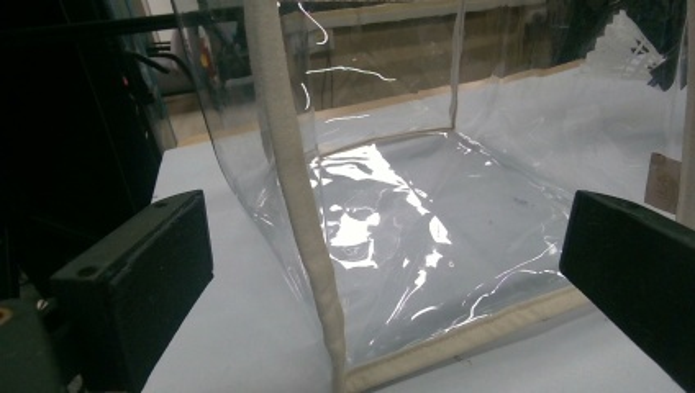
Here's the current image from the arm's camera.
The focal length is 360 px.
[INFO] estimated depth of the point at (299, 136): 12.6 centimeters.
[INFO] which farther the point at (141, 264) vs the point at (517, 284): The point at (517, 284).
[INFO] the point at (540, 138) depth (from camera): 36.8 centimeters.
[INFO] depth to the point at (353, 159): 35.2 centimeters.
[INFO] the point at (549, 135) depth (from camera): 37.2 centimeters.
